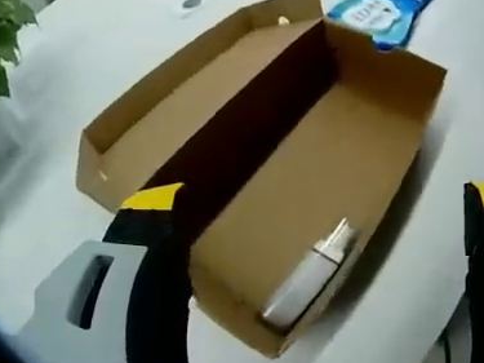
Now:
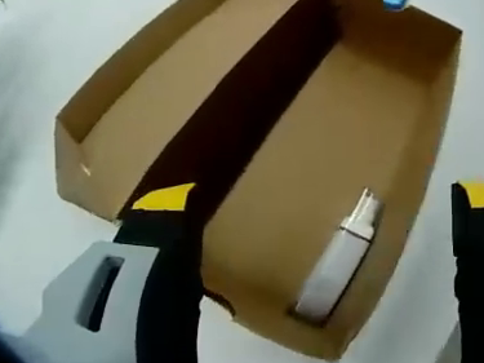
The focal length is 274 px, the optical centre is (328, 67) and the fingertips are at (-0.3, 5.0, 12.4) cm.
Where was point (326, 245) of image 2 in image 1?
[299, 264]
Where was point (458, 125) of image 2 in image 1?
[448, 160]
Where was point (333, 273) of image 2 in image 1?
[301, 289]
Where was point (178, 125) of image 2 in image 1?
[178, 146]
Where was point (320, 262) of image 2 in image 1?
[291, 278]
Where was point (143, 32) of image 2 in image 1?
[164, 66]
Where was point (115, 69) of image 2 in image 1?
[136, 97]
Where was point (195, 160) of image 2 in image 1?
[192, 178]
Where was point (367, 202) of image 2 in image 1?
[342, 229]
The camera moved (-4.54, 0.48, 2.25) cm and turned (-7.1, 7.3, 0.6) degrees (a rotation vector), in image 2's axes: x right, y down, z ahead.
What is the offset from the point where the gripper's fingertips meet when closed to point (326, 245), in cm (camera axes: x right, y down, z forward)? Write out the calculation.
Match in image 1: (299, 264)
Lens distortion: significant, but it mostly cancels in the depth
Corrected for the turn = (299, 264) rotated by (7.1, -7.3, -0.6) degrees = (268, 220)
Shift in x = 268 - 326 = -58 px
Pixels from centre = 268 - 328 = -60 px
Depth = (focal length · move right - pixels from centre · move ahead) / shift = (274 · (-4.54) - (-60) · 2.25) / (-58) = (-1243.96 - (-135)) / (-58) = -1108.96 / (-58) = 19.1 cm
Right of the camera ≈ -0.2 cm
Down from the camera ≈ 14.7 cm
Offset = (right, down, depth) - fingertips = (-0.2, 14.7, 19.1) - (-0.3, 5.0, 12.4) = (0.1, 9.7, 6.7) cm
Between the fingers? no
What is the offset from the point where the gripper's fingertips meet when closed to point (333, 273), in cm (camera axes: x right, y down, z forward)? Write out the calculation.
Match in image 1: (301, 289)
Lens distortion: too large to triangulate
Depth by eye ≈ 15.9 cm
Right of the camera ≈ 0.4 cm
Down from the camera ≈ 15.1 cm
Offset = (right, down, depth) - fingertips = (0.4, 15.1, 15.9) - (-0.3, 5.0, 12.4) = (0.7, 10.1, 3.5) cm
Between the fingers? no
